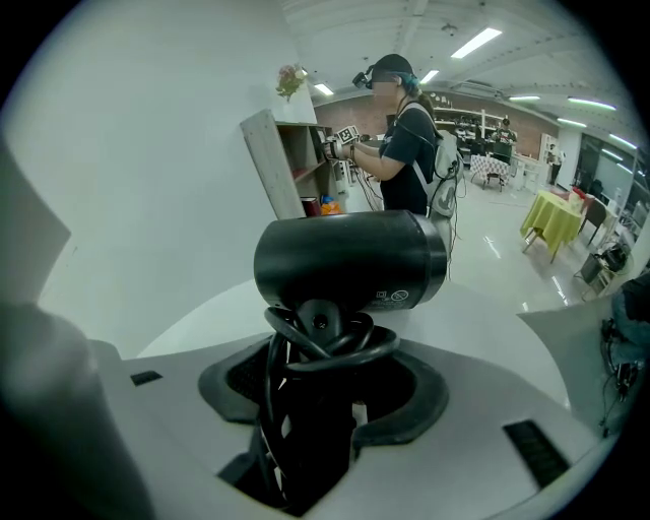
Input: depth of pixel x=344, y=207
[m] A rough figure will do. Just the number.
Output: 1.08
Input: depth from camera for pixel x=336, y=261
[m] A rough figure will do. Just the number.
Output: 0.10
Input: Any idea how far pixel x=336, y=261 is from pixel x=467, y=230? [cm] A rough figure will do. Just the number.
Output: 247
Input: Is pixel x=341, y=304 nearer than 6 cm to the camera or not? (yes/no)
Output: no
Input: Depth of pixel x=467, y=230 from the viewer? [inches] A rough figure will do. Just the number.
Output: 64
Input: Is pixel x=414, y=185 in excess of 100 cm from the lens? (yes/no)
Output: no
